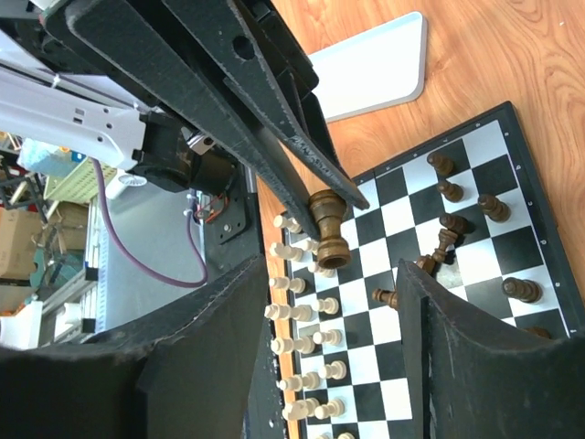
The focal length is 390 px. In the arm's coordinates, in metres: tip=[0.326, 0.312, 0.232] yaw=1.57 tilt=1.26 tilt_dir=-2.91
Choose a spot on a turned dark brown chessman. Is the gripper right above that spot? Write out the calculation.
Turned dark brown chessman: pixel (326, 205)
Going straight down, the gripper lands at: (350, 269)
Error right in the image ~ -0.007 m
Error up in the image ~ 0.027 m
Image right, in the arm's axes = (cos(yaw), sin(yaw)) = (cos(1.57), sin(1.57)) = (0.001, 1.000)
Image up, in the arm's axes = (-sin(yaw), cos(yaw)) = (-1.000, 0.001)
Move = error right * image right + error up * image up = -0.007 * (0.001, 1.000) + 0.027 * (-1.000, 0.001) = (-0.027, -0.007) m
Target = tip + move = (0.326, 0.312) + (-0.027, -0.007) = (0.299, 0.305) m
Length of the move = sqrt((-0.027)**2 + (-0.007)**2) = 0.028 m
Lined up (within 0.02 m)? 0.028 >= 0.02, so no
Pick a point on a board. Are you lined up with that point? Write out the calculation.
Board: pixel (507, 249)
Going straight down, the gripper lands at: (350, 269)
Error right in the image ~ 0.016 m
Error up in the image ~ 0.039 m
Image right, in the arm's axes = (cos(yaw), sin(yaw)) = (cos(1.57), sin(1.57)) = (0.001, 1.000)
Image up, in the arm's axes = (-sin(yaw), cos(yaw)) = (-1.000, 0.001)
Move = error right * image right + error up * image up = 0.016 * (0.001, 1.000) + 0.039 * (-1.000, 0.001) = (-0.039, 0.016) m
Target = tip + move = (0.326, 0.312) + (-0.039, 0.016) = (0.287, 0.328) m
Length of the move = sqrt((-0.039)**2 + 0.016**2) = 0.042 m
Lined up (within 0.02 m)? 0.042 >= 0.02, so no
